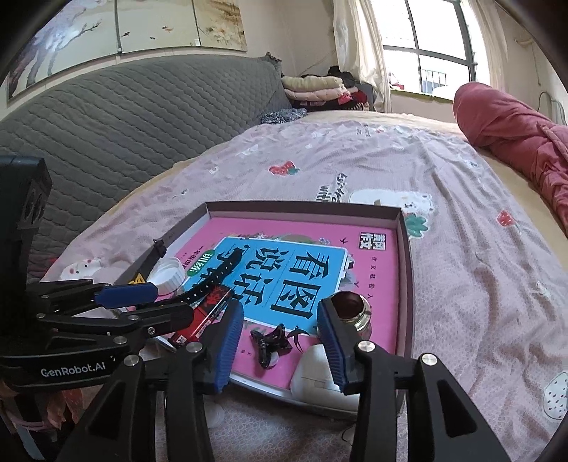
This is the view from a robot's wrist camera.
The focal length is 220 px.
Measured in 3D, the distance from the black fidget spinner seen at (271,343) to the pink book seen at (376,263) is 134 millimeters.
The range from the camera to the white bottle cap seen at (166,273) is 230 millimeters.
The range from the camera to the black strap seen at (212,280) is 213 millimeters.
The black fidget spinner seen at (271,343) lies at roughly 146 millimeters from the camera.
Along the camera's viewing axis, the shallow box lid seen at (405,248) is 189 millimeters out.
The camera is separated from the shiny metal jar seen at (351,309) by 136 millimeters.
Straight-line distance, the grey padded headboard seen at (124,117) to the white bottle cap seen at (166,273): 733 millimeters.
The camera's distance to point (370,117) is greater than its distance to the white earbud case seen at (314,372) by 978 millimeters.
